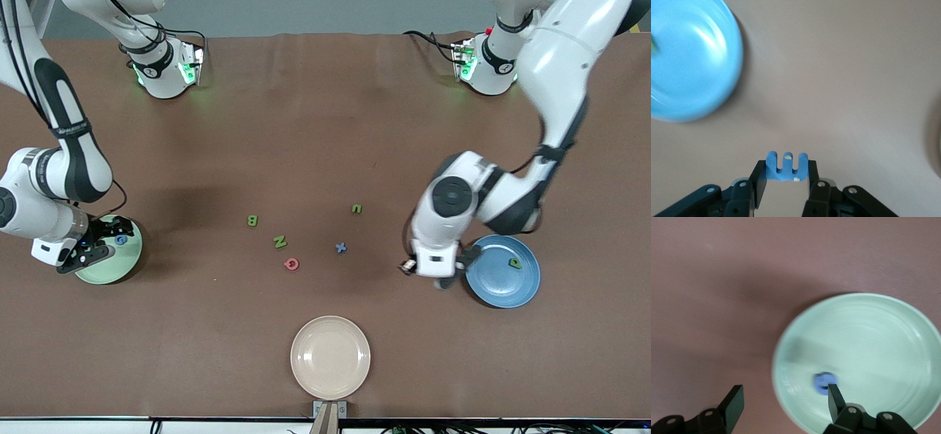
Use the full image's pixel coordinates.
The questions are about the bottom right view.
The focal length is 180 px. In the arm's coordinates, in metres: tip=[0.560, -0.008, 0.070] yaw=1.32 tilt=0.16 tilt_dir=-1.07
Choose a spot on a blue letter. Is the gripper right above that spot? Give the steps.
Blue letter: pixel (824, 382)
Spot straight below the gripper: (793, 362)
Error right in the image ≈ 0.039 m
Error up in the image ≈ -0.028 m
Image right, in the arm's axes = (cos(yaw), sin(yaw)) = (cos(1.32), sin(1.32)) = (0.248, 0.969)
Image up, in the arm's axes = (-sin(yaw), cos(yaw)) = (-0.969, 0.248)
Move = error right · image right + error up · image up = 0.039 · (0.248, 0.969) + (-0.028) · (-0.969, 0.248) = (0.037, 0.031) m
Goal = tip + move = (0.560, -0.008) + (0.037, 0.031) = (0.597, 0.023) m
Length of the move = √(0.037² + 0.031²) = 0.048 m
Lined up (within 0.02 m)? 0.048 ≥ 0.02, so no
